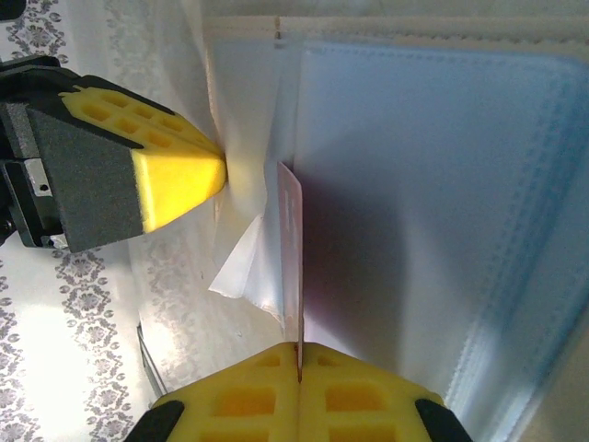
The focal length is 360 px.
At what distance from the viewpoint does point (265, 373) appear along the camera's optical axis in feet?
0.241

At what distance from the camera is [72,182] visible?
130mm

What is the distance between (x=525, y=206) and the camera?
0.059 m

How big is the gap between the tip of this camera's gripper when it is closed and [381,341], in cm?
2.3

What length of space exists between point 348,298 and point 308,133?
0.160 feet

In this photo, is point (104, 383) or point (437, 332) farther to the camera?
point (104, 383)

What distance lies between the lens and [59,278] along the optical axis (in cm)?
57.7

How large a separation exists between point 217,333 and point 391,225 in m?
0.172

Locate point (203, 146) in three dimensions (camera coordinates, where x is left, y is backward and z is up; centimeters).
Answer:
(3.8, -15.2, 3.3)

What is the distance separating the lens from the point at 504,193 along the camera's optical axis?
0.061m

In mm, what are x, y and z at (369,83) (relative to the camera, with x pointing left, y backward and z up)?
(-17, -82, 32)

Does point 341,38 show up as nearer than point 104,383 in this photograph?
Yes

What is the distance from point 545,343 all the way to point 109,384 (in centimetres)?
72.5

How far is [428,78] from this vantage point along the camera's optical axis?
0.230ft

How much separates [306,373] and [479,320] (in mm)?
35

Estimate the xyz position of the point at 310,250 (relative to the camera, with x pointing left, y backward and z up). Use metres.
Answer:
(-0.005, -0.117, -0.008)

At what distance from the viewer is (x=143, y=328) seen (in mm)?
567

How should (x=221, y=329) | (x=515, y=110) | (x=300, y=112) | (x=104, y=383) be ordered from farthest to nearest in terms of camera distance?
(x=104, y=383)
(x=221, y=329)
(x=300, y=112)
(x=515, y=110)

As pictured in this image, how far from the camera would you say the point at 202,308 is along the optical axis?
0.810 ft

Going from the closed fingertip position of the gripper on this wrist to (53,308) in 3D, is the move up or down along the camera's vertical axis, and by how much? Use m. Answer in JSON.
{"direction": "down", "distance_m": 0.098}

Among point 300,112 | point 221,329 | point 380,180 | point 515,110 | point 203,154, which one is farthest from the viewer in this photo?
point 221,329

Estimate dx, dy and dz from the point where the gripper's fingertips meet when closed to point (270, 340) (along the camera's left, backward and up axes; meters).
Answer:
(0.011, -0.065, -0.015)

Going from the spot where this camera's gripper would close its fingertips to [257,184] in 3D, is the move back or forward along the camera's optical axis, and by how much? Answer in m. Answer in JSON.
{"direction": "forward", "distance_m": 0.046}

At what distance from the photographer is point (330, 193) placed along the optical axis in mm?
101

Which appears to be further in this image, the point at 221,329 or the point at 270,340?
the point at 221,329
